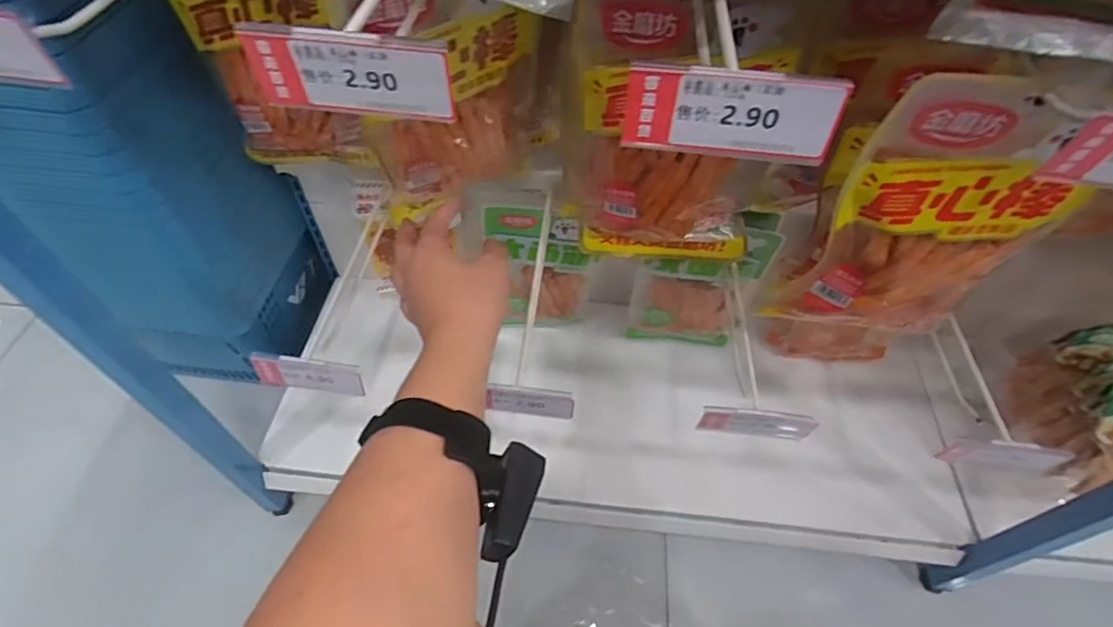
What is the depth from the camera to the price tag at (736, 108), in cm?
27.1
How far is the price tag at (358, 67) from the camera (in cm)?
27.9
